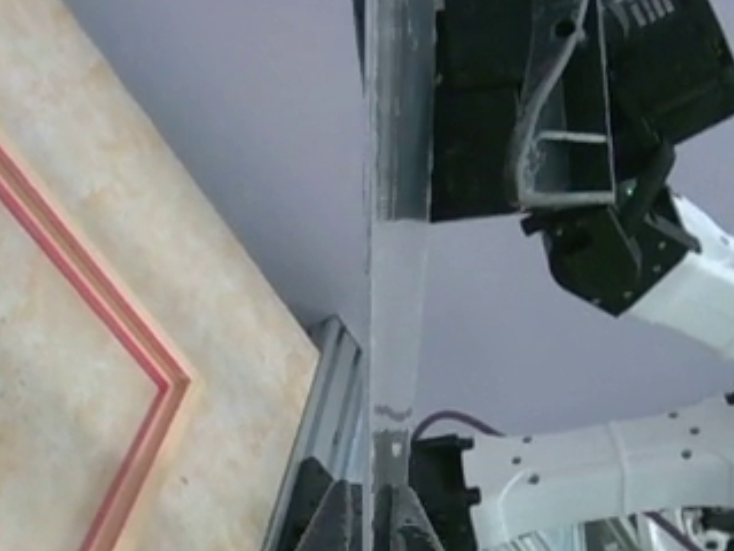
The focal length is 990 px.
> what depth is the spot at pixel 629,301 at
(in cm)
About 51.8 cm from the camera.
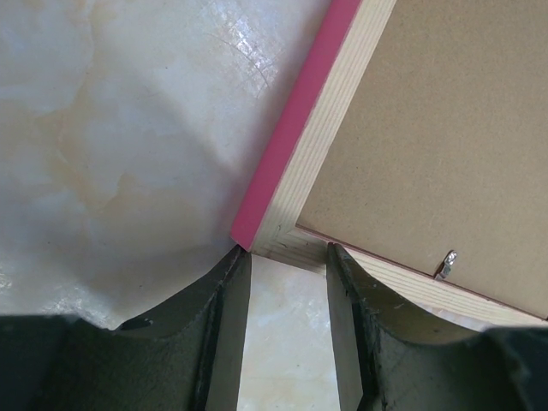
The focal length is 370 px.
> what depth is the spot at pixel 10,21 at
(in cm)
About 10.0 cm from the camera.
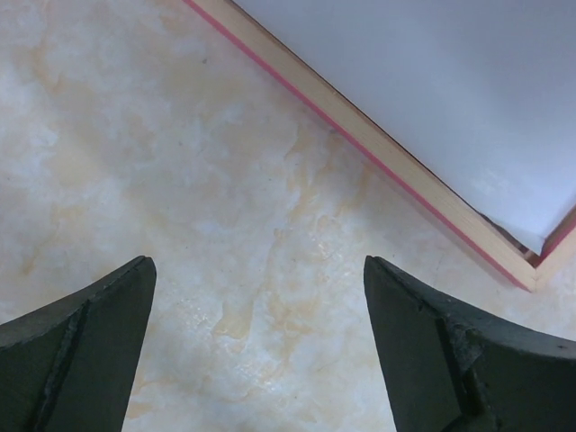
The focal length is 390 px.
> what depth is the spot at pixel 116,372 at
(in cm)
About 10.6 cm from the camera.
